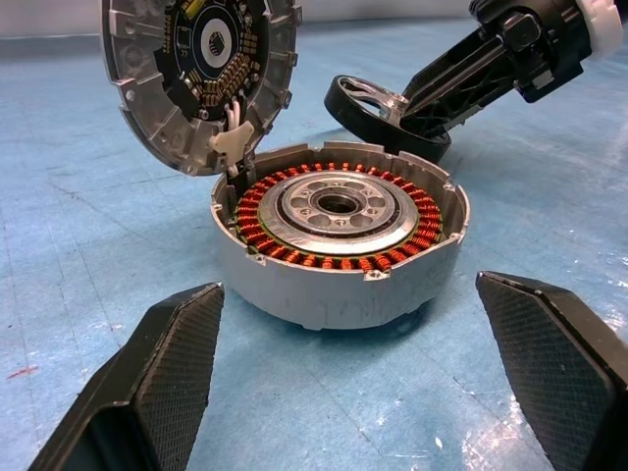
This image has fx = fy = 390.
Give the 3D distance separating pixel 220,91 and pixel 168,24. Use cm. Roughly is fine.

Estimated: 3 centimetres.

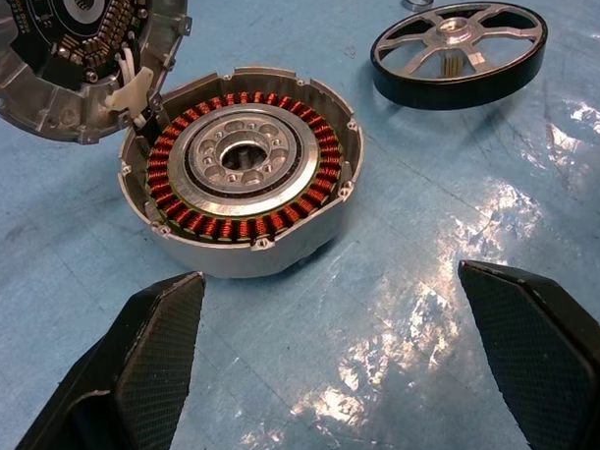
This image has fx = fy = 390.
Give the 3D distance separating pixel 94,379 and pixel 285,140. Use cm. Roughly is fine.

Estimated: 12 centimetres.

